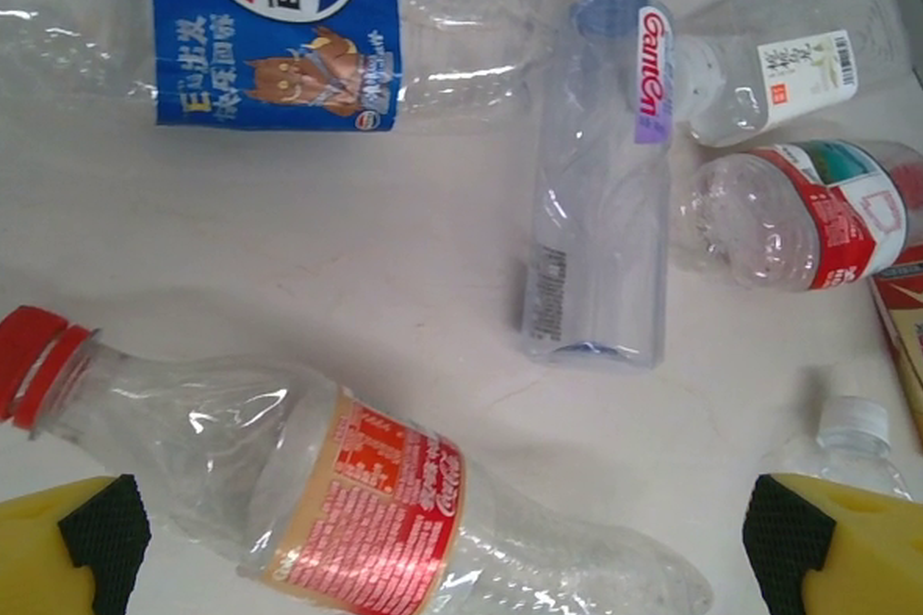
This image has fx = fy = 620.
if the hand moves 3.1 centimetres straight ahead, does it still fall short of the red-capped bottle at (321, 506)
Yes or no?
Yes
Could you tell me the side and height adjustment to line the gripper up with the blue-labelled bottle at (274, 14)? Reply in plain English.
Just 5.0 centimetres to the left and 6.3 centimetres up.
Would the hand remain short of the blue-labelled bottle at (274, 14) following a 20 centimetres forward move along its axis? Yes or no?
No
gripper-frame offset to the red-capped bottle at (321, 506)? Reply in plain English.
The fingertips will meet the red-capped bottle at (321, 506) after a gripper-frame move of 3.0 centimetres to the left, 5.0 centimetres down and 4.8 centimetres forward.
